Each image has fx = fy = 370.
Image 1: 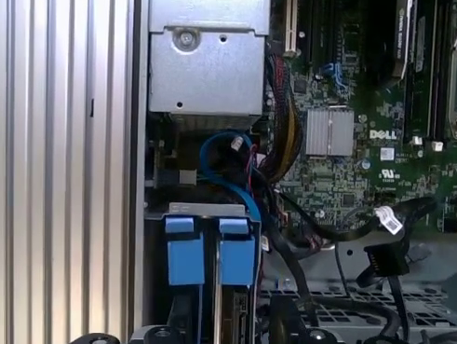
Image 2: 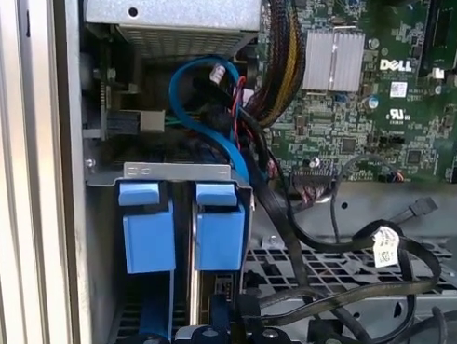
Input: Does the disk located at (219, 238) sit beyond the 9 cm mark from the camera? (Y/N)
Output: Y
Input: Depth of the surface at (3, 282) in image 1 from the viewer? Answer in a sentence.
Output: Seen from the camera, the surface at (3, 282) in image 1 lies at a depth of 35.4 cm.
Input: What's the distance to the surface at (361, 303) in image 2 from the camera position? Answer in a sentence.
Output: Looking through the camera, the surface at (361, 303) in image 2 is about 24.1 cm away.
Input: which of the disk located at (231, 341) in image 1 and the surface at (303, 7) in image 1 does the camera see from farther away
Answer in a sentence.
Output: Of the disk located at (231, 341) in image 1 and the surface at (303, 7) in image 1, the one with the larger depth is the surface at (303, 7) in image 1.
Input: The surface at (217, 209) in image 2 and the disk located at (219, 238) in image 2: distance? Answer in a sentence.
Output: The surface at (217, 209) in image 2 and the disk located at (219, 238) in image 2 sit about 1.3 cm from each other.
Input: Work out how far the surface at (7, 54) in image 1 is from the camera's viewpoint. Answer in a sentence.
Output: The distance between the lens and the surface at (7, 54) in image 1 is 35.8 cm.
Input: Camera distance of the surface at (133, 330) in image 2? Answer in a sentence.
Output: The camera depth at the surface at (133, 330) in image 2 is 22.3 cm.
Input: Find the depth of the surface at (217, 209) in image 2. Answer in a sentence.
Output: The depth of the surface at (217, 209) in image 2 is 15.9 cm.
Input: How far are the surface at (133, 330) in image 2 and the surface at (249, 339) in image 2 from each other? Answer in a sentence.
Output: The surface at (133, 330) in image 2 and the surface at (249, 339) in image 2 sit about 13.8 cm from each other.
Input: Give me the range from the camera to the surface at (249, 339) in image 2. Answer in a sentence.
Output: The range from the camera to the surface at (249, 339) in image 2 is 11.2 cm.
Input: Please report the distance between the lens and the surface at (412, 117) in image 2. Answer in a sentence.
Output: From where the picture was taken, the surface at (412, 117) in image 2 is about 30.8 cm away.
